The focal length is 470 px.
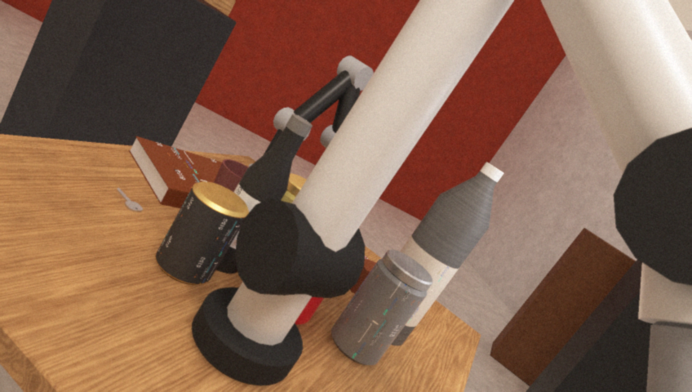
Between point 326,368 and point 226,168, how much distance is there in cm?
31.4

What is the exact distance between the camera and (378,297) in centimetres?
61.0

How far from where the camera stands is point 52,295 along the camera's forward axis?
0.442 meters

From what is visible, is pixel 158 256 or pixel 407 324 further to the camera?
pixel 407 324

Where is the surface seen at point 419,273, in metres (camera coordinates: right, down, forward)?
(0.096, 0.102, 0.621)

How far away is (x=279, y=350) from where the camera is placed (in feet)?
1.647

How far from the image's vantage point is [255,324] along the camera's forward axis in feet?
1.597

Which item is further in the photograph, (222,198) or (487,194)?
(487,194)

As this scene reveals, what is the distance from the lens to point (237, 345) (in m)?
0.472

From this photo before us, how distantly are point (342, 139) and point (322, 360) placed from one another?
0.300 meters

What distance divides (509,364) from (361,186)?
2.598m

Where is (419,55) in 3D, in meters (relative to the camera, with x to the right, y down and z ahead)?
(0.064, -0.123, 0.415)

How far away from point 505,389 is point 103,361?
2.425 m

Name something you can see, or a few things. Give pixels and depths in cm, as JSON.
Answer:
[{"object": "can", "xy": [201, 233], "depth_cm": 54.9}, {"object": "key", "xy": [130, 203], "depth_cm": 66.1}, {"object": "jar", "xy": [381, 308], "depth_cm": 60.9}]

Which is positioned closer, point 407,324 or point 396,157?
point 396,157

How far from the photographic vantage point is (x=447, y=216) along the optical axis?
27.13 inches

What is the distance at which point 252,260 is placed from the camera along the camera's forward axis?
473 millimetres

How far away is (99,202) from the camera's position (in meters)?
0.626
